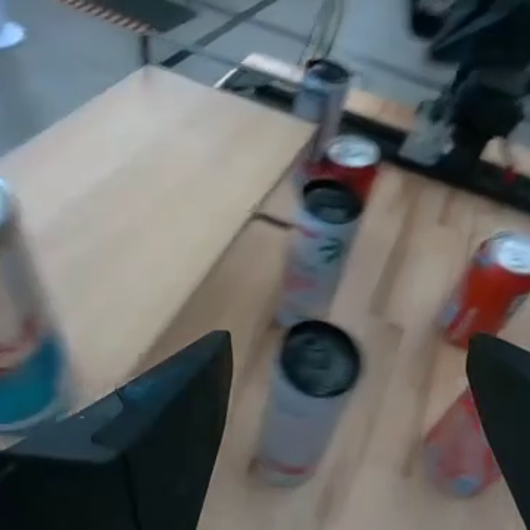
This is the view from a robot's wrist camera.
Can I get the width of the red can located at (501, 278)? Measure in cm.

5.5 centimeters

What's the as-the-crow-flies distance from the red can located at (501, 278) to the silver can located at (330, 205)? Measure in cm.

17.2 centimeters

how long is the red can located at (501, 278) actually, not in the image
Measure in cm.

13.0 centimeters

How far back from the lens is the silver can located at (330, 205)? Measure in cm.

38.6 centimeters

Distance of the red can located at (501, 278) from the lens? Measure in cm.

42.7 centimeters

